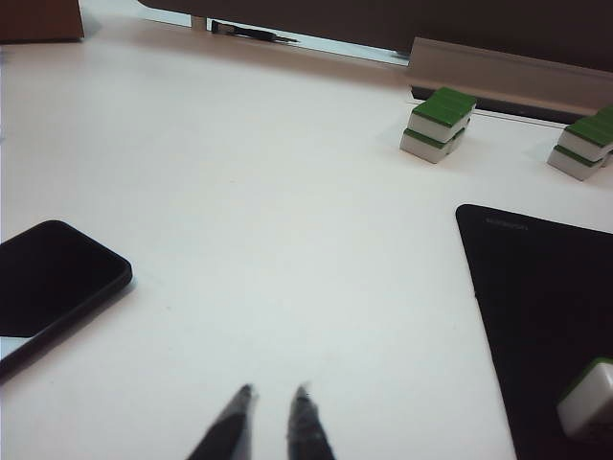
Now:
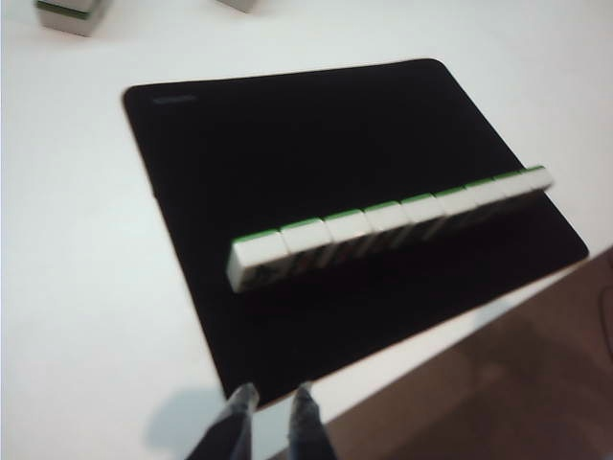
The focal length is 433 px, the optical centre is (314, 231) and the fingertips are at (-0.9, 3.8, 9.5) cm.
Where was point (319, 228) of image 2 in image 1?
out of view
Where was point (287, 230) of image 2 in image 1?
out of view
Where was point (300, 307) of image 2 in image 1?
out of view
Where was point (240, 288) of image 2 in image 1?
[578, 432]
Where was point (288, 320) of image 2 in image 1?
out of view
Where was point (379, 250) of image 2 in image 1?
out of view
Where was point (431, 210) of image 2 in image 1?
out of view
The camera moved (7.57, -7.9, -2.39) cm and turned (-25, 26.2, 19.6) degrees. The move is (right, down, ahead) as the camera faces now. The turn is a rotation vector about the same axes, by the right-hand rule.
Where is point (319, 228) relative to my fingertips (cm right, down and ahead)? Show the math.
Match in image 1: out of view, so can't triangulate
Depth ≈ 29.6 cm
Right of the camera = (x − centre x) × depth / focal length = (319 − 314) × 29.6 / 433 = 0.3 cm
Down from the camera = (y − centre y) × depth / focal length = (228 − 231) × 29.6 / 433 = -0.2 cm
From the fingertips = (right, down, depth) − fingertips = (0.3, -0.2, 29.6) − (-0.9, 3.8, 9.5) = (1.2, -4.0, 20.1) cm
Between the fingers? no
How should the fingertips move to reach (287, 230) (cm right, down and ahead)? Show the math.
Match in image 1: out of view, so can't triangulate
Depth ≈ 28.8 cm
Right of the camera = (x − centre x) × depth / focal length = (287 − 314) × 28.8 / 433 = -1.8 cm
Down from the camera = (y − centre y) × depth / focal length = (230 − 231) × 28.8 / 433 = -0.1 cm
From the fingertips = (right, down, depth) − fingertips = (-1.8, -0.1, 28.8) − (-0.9, 3.8, 9.5) = (-0.9, -3.9, 19.3) cm
Between the fingers? no
